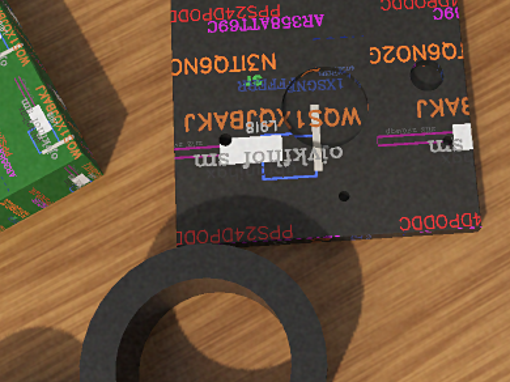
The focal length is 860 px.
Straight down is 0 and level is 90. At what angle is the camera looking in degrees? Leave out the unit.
15
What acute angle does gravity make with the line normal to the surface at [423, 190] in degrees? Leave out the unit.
0
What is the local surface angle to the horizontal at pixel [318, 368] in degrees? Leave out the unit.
0
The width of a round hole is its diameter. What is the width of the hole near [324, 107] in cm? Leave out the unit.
4
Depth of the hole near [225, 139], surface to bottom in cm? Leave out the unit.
1
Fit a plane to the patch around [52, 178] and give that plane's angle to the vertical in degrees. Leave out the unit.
1
